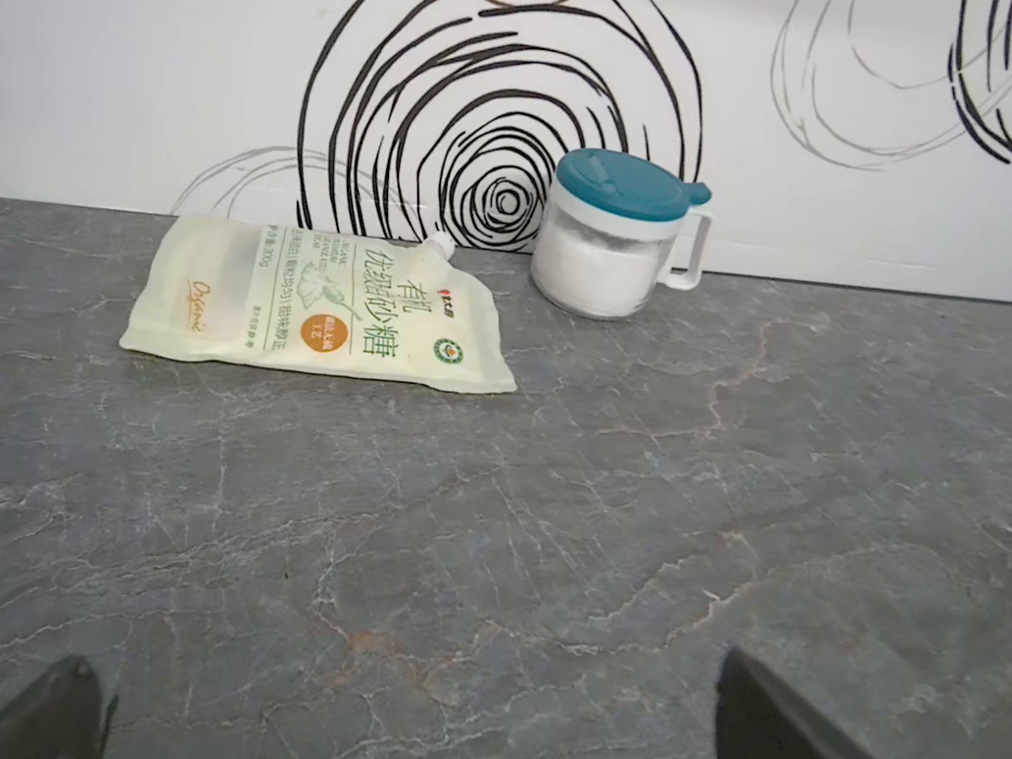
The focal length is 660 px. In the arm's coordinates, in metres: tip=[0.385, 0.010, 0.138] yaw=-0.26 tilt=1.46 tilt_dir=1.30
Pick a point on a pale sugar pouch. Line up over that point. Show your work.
Pale sugar pouch: at (275, 297)
Where the gripper would land: below the picture
Gap right in the picture ≈ -0.058 m
Gap up in the picture ≈ 0.267 m
Picture right, in the arm's axes = (cos(yaw), sin(yaw)) = (cos(-0.26), sin(-0.26)) = (0.966, -0.257)
Picture up, in the arm's axes = (-sin(yaw), cos(yaw)) = (0.257, 0.966)
Move = gap right × picture right + gap up × picture up = -0.058 × (0.966, -0.257) + 0.267 × (0.257, 0.966) = (0.013, 0.273) m
New position = tip + move = (0.385, 0.010) + (0.013, 0.273) = (0.398, 0.283) m
Distance to move = √(0.013² + 0.273²) = 0.273 m
Lined up already (within 0.02 m)? 0.273 ≥ 0.02, so no
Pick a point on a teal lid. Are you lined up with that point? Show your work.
Teal lid: at (608, 179)
Where the gripper would land: below the picture
Gap right in the picture ≈ 0.134 m
Gap up in the picture ≈ 0.332 m
Picture right, in the arm's axes = (cos(yaw), sin(yaw)) = (cos(-0.26), sin(-0.26)) = (0.966, -0.257)
Picture up, in the arm's axes = (-sin(yaw), cos(yaw)) = (0.257, 0.966)
Move = gap right × picture right + gap up × picture up = 0.134 × (0.966, -0.257) + 0.332 × (0.257, 0.966) = (0.215, 0.286) m
New position = tip + move = (0.385, 0.010) + (0.215, 0.286) = (0.600, 0.296) m
Distance to move = √(0.215² + 0.286²) = 0.358 m
Lined up (within 0.02 m)? 0.358 ≥ 0.02, so no
